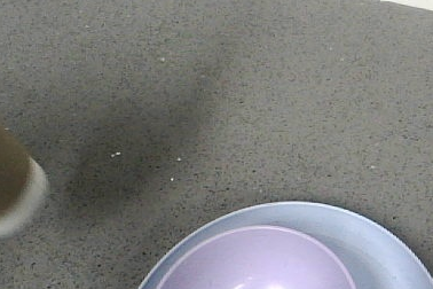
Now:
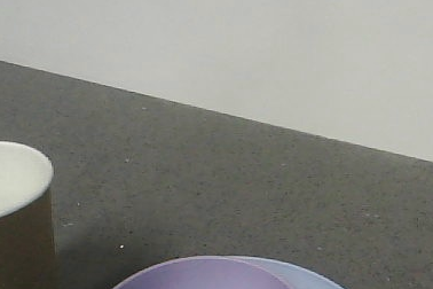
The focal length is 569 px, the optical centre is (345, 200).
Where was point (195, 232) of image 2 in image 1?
[242, 154]
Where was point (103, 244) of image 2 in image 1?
[153, 178]
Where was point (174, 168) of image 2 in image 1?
[213, 65]
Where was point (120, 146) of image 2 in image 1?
[153, 38]
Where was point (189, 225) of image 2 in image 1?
[236, 146]
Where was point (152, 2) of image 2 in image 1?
out of view
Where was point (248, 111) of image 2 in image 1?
out of view
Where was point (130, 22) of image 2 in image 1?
out of view
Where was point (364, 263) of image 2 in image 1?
[421, 183]
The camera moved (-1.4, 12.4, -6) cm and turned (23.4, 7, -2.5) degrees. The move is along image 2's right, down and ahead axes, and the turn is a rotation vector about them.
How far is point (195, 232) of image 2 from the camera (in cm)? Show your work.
Match in image 1: (242, 154)
Lens distortion: small
With the camera's turn undone = (242, 154) rotated by (-23.4, -7, 2.5) degrees = (157, 389)
Shift in y = 389 - 232 = 157 px
Pixels from centre = 389 - 200 = 189 px
Depth = (focal length · move down - pixels from centre · move ahead) / shift = (569 · 12.4 - 189 · (-6)) / 157 = (7055.6 - (-1134)) / 157 = 8189.6 / 157 = 52.2 cm
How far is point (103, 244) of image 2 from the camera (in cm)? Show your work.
Match in image 1: (153, 178)
Lens distortion: small
With the camera's turn undone = (153, 178) rotated by (-23.4, -7, 2.5) degrees = (50, 415)
Shift in y = 415 - 244 = 171 px
Pixels from centre = 415 - 200 = 215 px
Depth = (focal length · move down - pixels from centre · move ahead) / shift = (569 · 12.4 - 215 · (-6)) / 171 = (7055.6 - (-1290)) / 171 = 8345.6 / 171 = 48.8 cm
